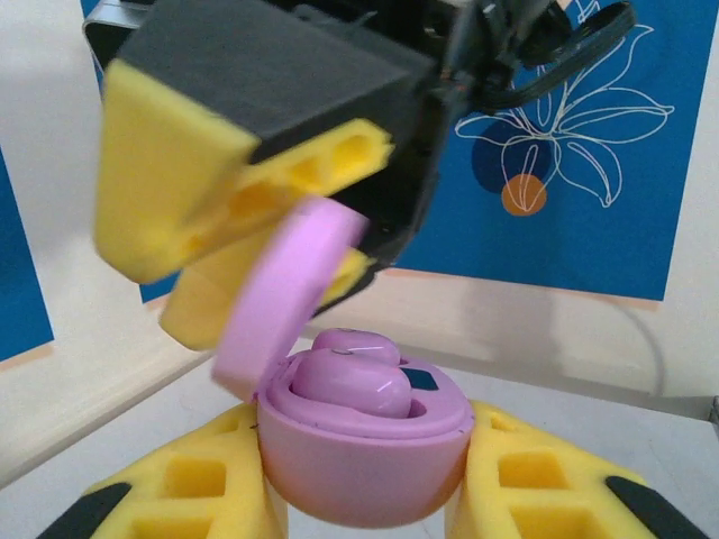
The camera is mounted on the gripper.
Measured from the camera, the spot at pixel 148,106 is 7.7 cm away.
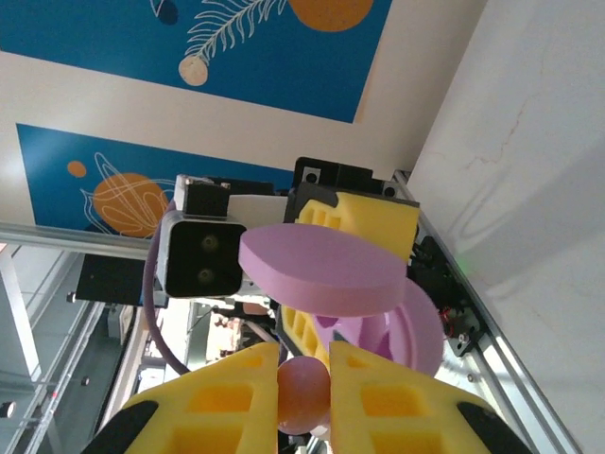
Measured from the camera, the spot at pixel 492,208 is 49.3 cm away.
